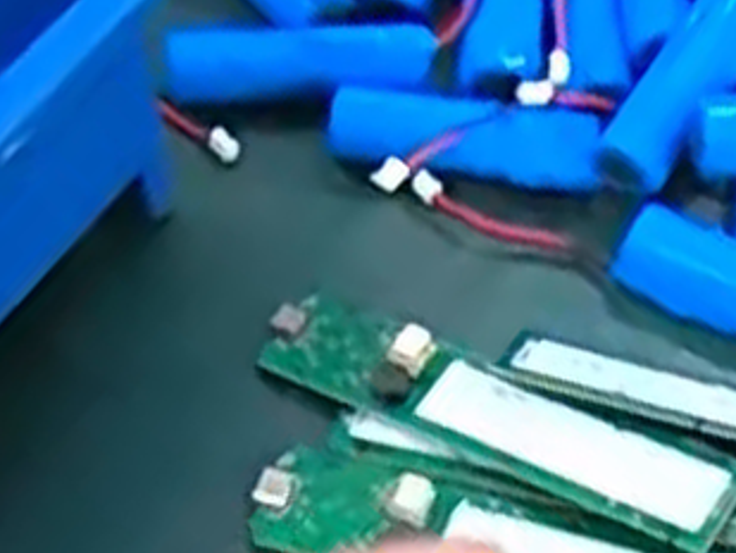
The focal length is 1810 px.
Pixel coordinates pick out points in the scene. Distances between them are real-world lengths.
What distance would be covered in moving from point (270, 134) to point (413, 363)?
0.285ft

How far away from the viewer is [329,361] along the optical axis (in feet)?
1.389

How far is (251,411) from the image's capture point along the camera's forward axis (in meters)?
0.426

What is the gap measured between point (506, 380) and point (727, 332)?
0.054 metres

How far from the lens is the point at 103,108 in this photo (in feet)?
1.290

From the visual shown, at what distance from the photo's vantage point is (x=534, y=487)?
39.7 cm

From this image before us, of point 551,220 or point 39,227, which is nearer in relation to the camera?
point 39,227

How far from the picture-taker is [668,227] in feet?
1.400

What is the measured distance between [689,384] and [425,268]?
7.2cm

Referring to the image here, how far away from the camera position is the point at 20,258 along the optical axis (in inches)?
15.64

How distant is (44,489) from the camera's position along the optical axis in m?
0.423

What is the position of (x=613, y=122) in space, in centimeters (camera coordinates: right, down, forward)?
(5.9, -3.7, 43.3)

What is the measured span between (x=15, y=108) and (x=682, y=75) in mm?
162

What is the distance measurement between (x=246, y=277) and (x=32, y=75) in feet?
0.313

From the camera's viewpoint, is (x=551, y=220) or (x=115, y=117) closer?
(x=115, y=117)

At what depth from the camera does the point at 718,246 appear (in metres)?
0.424

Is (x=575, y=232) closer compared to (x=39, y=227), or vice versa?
(x=39, y=227)

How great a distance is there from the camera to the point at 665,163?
1.410 ft

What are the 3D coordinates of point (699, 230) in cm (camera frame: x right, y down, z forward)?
(7.8, -1.1, 42.5)

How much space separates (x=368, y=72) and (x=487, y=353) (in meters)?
0.085

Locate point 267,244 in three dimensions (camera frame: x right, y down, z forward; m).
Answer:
(-0.025, -0.008, 0.454)
